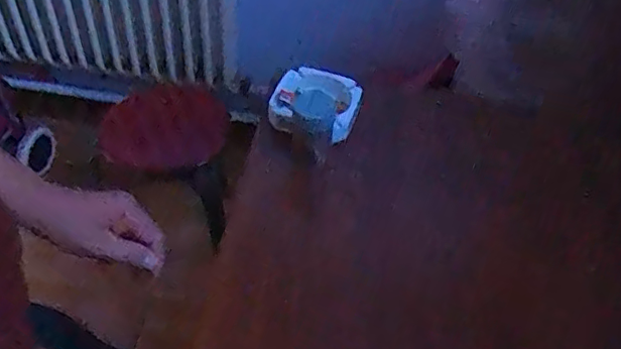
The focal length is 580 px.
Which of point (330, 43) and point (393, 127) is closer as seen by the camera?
point (393, 127)

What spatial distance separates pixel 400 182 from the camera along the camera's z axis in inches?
32.19

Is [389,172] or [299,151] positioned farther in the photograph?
[389,172]

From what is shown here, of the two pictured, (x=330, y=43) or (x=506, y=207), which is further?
(x=330, y=43)

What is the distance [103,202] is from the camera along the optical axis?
20.39 inches

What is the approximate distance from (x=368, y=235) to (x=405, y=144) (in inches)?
6.65

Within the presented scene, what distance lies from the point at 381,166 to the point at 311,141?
0.502ft

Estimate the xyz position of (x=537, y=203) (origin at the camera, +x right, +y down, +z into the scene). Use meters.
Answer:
(0.268, 0.034, 0.679)

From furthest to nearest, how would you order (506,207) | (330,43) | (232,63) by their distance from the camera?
(232,63), (330,43), (506,207)

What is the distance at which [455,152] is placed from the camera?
72.6 cm

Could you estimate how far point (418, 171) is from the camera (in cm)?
78.3

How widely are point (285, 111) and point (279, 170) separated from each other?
0.10m

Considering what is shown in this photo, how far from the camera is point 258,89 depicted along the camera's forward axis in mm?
1317

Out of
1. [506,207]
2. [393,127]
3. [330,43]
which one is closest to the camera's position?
[506,207]

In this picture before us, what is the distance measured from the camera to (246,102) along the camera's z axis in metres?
1.43

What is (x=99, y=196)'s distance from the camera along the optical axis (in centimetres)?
52.0

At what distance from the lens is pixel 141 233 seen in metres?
0.52

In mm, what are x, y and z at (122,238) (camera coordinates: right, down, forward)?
(-169, 58, 519)

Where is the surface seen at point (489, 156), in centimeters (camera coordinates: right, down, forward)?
(21.5, -2.1, 69.3)

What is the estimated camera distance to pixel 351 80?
0.76 m

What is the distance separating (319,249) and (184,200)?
40.6 centimetres

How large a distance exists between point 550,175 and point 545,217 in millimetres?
56

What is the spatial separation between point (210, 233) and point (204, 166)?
0.15 meters
